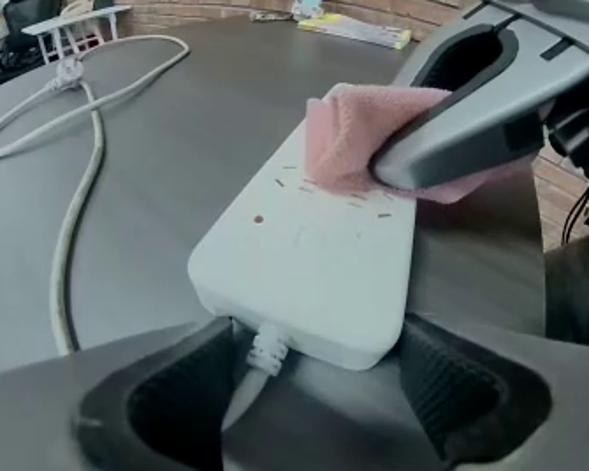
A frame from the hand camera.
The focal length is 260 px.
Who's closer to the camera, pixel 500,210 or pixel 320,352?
Of pixel 500,210 and pixel 320,352, the lower depth value goes to pixel 320,352.

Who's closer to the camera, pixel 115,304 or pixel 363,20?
Of pixel 115,304 and pixel 363,20, the lower depth value goes to pixel 115,304.

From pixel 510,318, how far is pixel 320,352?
The direct distance between pixel 510,318 and pixel 320,352 works out to 10.5 cm.

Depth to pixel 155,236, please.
In camera coordinates, pixel 155,236 has a depth of 14.4 cm.

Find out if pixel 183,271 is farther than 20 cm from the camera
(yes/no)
no

